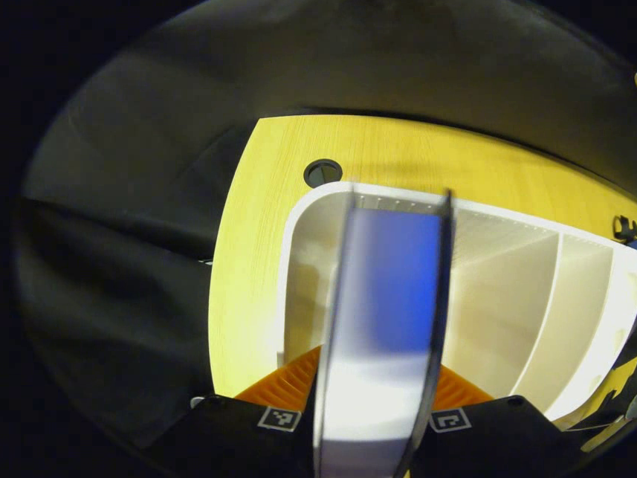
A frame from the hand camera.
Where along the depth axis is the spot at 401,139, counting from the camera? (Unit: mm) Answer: About 353 mm.
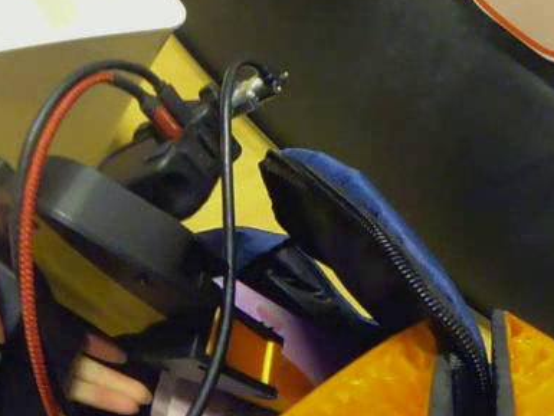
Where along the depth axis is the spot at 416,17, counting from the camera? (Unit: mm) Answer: About 423 mm.
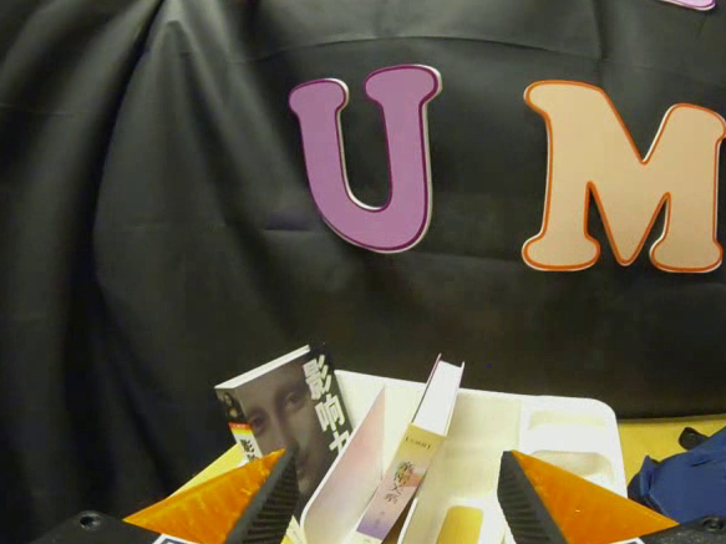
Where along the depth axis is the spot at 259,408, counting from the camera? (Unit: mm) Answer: About 331 mm.
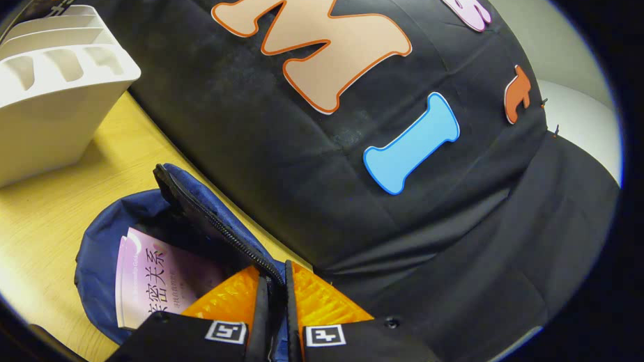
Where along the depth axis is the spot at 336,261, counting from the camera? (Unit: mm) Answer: About 633 mm.
